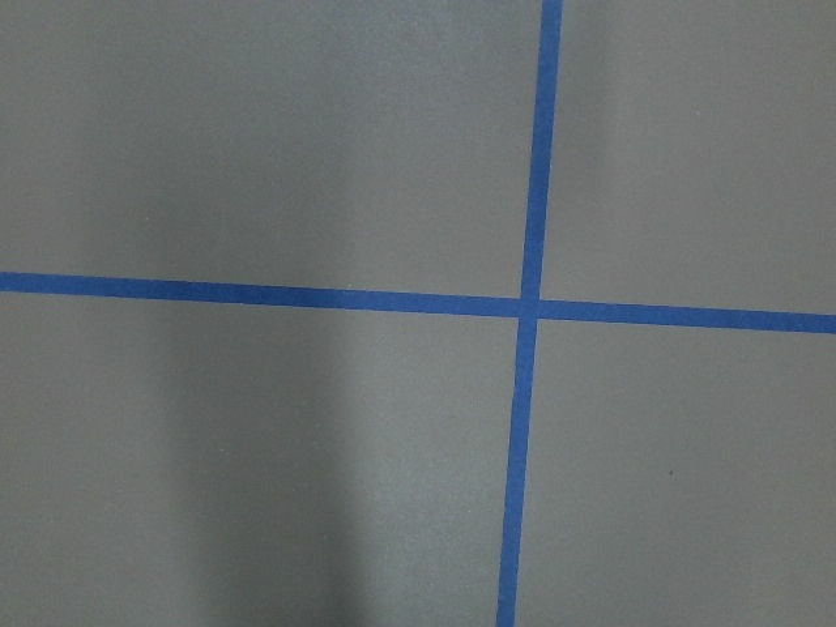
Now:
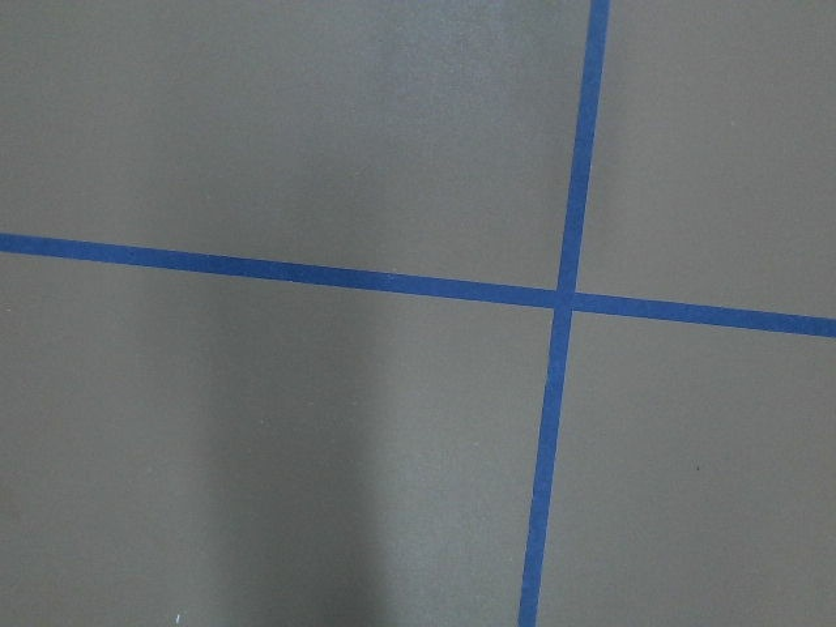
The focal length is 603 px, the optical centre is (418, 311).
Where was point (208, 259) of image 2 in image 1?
[152, 284]
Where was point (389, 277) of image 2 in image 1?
[345, 294]
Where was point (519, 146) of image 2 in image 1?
[474, 149]
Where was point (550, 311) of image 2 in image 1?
[515, 320]
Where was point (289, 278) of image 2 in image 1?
[239, 300]
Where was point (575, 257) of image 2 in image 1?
[538, 263]
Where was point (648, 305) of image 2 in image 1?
[616, 308]
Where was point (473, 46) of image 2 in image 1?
[420, 42]
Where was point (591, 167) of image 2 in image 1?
[551, 167]
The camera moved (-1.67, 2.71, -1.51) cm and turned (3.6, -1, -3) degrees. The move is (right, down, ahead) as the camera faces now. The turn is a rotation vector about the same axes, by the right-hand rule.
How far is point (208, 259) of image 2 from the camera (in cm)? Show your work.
Same point in image 1: (152, 284)
Lens distortion: small
Corrected for the turn = (152, 284) rotated by (-3.6, 1, 3) degrees = (166, 308)
Shift in y = 308 − 259 = 49 px
Pixels from centre = 308 − 311 = -3 px
Depth = (focal length × move down − pixels from centre × move ahead) / shift = (603 × 2.71 − (-3) × (-1.51)) / 49 = (1634.13 − 4.53) / 49 = 1629.6 / 49 = 33.3 cm
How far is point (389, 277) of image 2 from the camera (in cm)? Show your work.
Same point in image 1: (345, 294)
Lens distortion: small
Corrected for the turn = (345, 294) rotated by (-3.6, 1, 3) degrees = (356, 328)
Shift in y = 328 − 277 = 51 px
Pixels from centre = 328 − 311 = 17 px
Depth = (focal length × move down − pixels from centre × move ahead) / shift = (603 × 2.71 − 17 × (-1.51)) / 51 = (1634.13 − (-25.67)) / 51 = 1659.8 / 51 = 32.5 cm
